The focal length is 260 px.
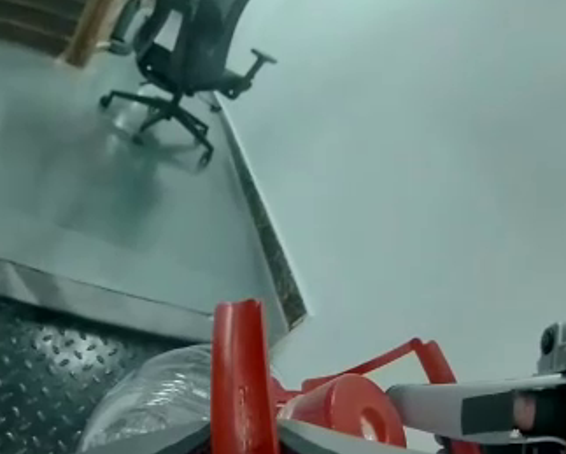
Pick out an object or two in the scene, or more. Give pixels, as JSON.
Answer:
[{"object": "office chair", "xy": [200, 30]}, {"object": "cap", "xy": [349, 409]}]

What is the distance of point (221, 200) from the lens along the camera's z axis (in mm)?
1148

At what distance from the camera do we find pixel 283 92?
1.524 meters

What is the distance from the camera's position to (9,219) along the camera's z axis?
1.382 feet

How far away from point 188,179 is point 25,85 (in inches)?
38.17

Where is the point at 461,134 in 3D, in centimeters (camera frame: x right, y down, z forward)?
(45.0, -24.7, 63.5)

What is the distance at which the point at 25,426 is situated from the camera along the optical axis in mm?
242

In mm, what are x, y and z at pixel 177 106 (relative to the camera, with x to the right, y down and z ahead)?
(-524, -658, 1316)

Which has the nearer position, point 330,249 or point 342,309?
point 342,309

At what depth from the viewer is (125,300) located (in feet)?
1.668

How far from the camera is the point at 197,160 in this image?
1.331 meters

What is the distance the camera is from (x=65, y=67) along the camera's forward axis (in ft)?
4.299

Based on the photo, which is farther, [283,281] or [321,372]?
[283,281]

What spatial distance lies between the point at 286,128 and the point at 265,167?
0.705ft

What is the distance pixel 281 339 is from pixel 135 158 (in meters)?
0.884

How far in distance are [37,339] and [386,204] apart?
91.1 cm

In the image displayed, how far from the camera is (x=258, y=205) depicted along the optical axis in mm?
1211

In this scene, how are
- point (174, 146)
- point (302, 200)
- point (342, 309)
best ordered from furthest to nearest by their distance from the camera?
point (174, 146) > point (302, 200) > point (342, 309)
